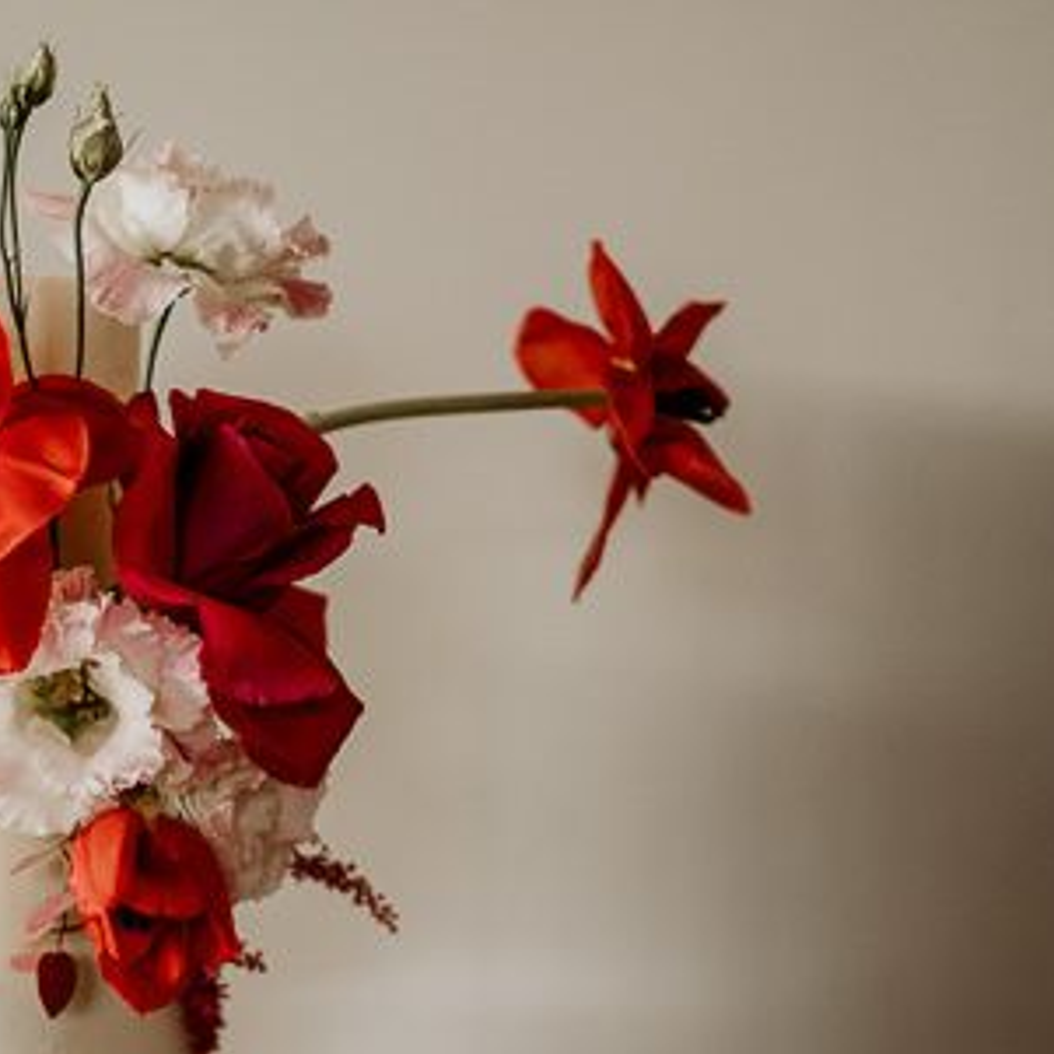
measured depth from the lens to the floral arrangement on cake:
108.2cm
